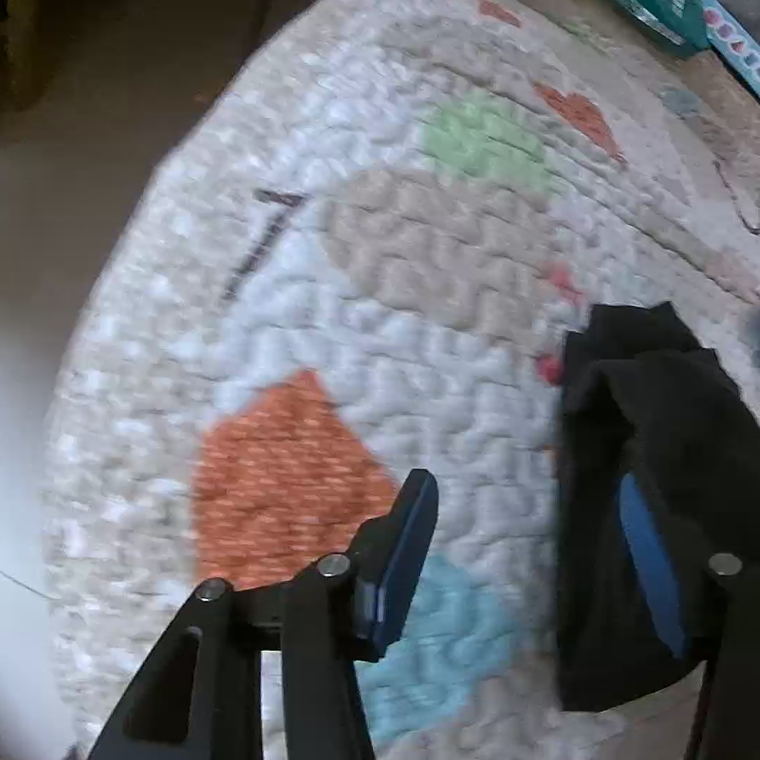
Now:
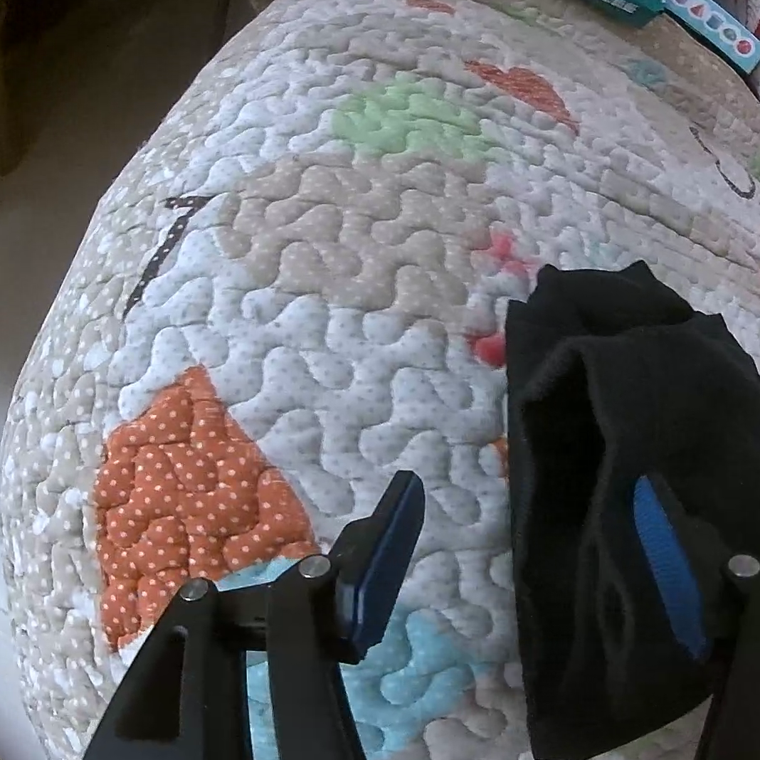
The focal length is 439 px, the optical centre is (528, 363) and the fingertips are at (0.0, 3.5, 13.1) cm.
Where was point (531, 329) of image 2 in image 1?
[582, 356]
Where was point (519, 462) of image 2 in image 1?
[564, 465]
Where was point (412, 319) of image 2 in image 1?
[492, 339]
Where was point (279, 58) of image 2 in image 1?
[363, 54]
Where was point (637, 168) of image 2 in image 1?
[671, 206]
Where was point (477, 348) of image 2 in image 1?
[542, 368]
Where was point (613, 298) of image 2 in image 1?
[645, 333]
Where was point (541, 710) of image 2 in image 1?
[565, 672]
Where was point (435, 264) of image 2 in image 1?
[511, 290]
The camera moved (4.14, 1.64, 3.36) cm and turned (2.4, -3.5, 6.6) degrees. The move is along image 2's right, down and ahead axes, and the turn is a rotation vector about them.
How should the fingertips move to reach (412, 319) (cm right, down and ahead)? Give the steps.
In image 1: (492, 339)
Lens distortion: small
With the camera's turn undone = (492, 339) rotated by (-2.4, 3.5, -6.6) degrees = (517, 360)
Shift in x = 517 − 412 = 105 px
Pixels from centre = 517 − 528 = -11 px
Depth = (focal length × move right − pixels from centre × move ahead) ÷ shift = (439 × 4.14 − (-11) × 3.36) ÷ 105 = (1817.46 − (-36.96)) ÷ 105 = 1854.42 ÷ 105 = 17.7 cm
Right of the camera ≈ -4.8 cm
Down from the camera ≈ -1.9 cm
From the fingertips = (right, down, depth) − fingertips = (-4.8, -1.9, 17.7) − (0.0, 3.5, 13.1) = (-4.8, -5.4, 4.6) cm
Is that point where the fingertips would close? no
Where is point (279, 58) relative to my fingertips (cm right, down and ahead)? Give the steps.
In image 1: (363, 54)
Lens distortion: too large to triangulate
Estimated depth ≈ 18.1 cm
Right of the camera ≈ -14.8 cm
Down from the camera ≈ -18.1 cm
From the fingertips = (right, down, depth) − fingertips = (-14.8, -18.1, 18.1) − (0.0, 3.5, 13.1) = (-14.8, -21.6, 5.0) cm
Is that point where the fingertips would close? no
